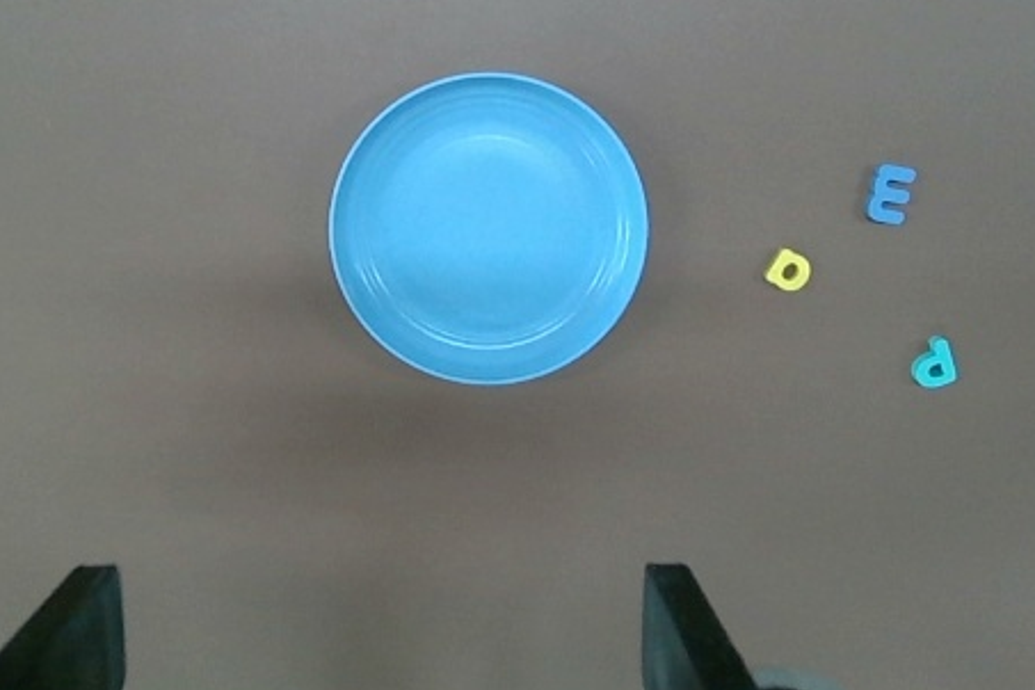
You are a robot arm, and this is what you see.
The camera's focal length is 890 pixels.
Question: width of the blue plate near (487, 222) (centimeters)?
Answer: roughly 19.6cm

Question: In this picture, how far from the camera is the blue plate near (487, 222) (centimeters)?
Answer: roughly 56.8cm

